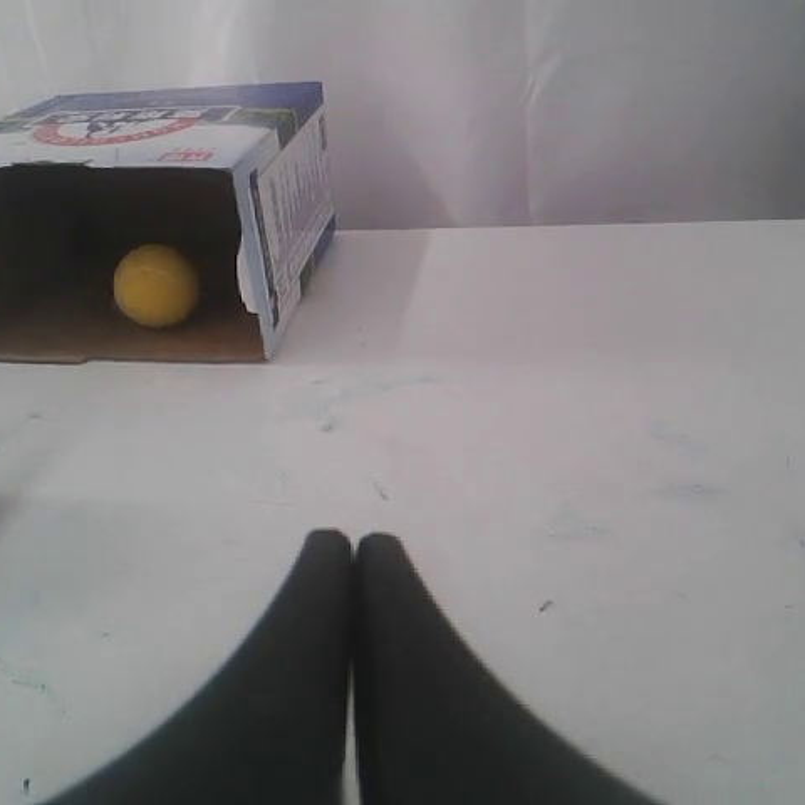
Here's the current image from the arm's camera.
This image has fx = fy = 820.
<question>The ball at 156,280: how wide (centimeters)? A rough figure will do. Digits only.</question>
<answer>6</answer>
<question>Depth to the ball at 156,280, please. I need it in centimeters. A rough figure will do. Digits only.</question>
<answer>58</answer>
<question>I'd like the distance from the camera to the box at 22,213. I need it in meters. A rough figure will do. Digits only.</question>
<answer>0.66</answer>
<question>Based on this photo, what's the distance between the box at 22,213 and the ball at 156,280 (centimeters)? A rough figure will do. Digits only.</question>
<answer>16</answer>
